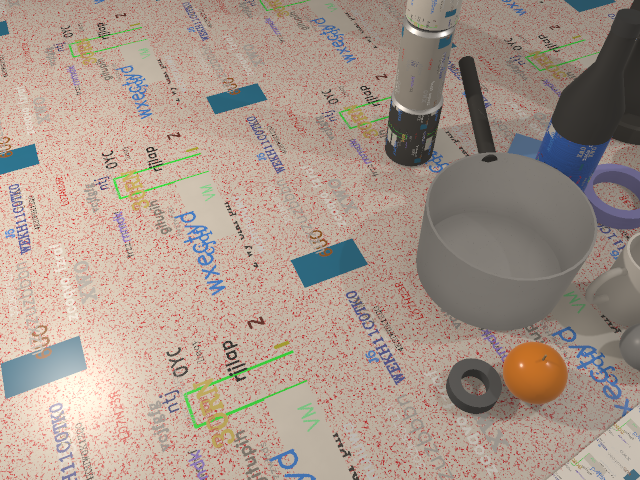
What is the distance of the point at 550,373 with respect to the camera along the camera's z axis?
651 mm

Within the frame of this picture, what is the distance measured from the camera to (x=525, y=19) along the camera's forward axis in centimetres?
117.3

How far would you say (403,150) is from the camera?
899 mm

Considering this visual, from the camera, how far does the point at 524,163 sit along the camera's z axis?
0.783m

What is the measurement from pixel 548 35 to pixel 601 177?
38.1 centimetres

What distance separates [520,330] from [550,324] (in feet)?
0.132

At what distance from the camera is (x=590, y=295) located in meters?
0.726

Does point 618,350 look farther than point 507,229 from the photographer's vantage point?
No

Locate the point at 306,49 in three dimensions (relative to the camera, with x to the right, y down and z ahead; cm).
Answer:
(-2.5, -34.9, 111.0)

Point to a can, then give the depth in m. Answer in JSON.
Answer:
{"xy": [411, 133], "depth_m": 0.869}

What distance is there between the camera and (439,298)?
0.762 meters

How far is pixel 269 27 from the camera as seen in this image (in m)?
1.153

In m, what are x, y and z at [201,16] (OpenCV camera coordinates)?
(-0.230, -0.433, 1.175)

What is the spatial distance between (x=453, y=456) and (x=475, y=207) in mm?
354

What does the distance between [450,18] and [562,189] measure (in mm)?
255

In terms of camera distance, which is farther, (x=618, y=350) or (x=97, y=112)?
(x=97, y=112)

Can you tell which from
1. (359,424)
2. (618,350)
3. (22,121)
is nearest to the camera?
(359,424)

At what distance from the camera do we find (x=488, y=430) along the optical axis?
0.675 meters
